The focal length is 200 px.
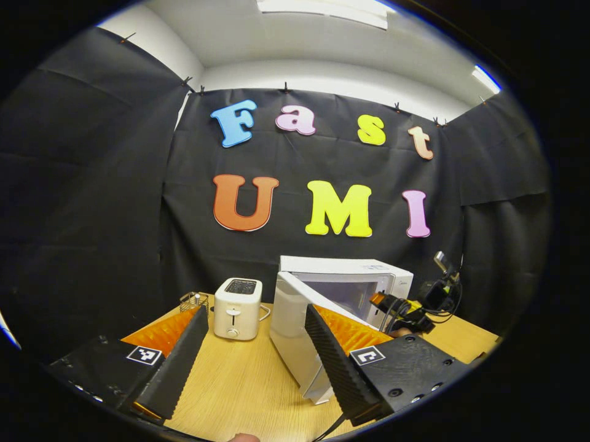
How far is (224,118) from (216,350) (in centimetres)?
112.8

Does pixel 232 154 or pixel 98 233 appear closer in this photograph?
pixel 98 233

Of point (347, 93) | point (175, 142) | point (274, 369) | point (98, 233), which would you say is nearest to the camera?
point (274, 369)

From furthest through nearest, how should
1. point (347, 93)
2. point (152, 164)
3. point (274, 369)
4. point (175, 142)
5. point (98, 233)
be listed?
point (347, 93), point (175, 142), point (152, 164), point (98, 233), point (274, 369)

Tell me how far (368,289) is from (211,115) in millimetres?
1149

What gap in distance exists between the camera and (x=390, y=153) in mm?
924

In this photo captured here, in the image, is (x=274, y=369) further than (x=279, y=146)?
No

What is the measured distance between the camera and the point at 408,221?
0.877 metres

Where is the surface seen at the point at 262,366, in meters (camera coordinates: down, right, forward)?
(0.377, -0.055, 0.328)

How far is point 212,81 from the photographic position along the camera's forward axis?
876 millimetres

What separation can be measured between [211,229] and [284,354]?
65.8 cm

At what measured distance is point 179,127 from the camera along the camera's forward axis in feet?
2.575

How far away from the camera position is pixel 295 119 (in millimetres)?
906

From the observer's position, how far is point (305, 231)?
87.0cm

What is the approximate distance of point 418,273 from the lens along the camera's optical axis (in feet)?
2.804

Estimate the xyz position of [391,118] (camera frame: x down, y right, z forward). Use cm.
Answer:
(-70.4, 62.6, 94.5)

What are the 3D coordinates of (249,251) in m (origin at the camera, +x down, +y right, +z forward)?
(0.152, -0.198, 0.833)

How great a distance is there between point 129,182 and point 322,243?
87.9 centimetres

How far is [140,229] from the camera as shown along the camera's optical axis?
627 mm

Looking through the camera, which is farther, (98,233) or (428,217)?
(428,217)

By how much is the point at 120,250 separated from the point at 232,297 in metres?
0.529

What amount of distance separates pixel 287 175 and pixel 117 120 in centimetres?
81.2

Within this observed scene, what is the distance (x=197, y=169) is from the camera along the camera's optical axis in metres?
0.814
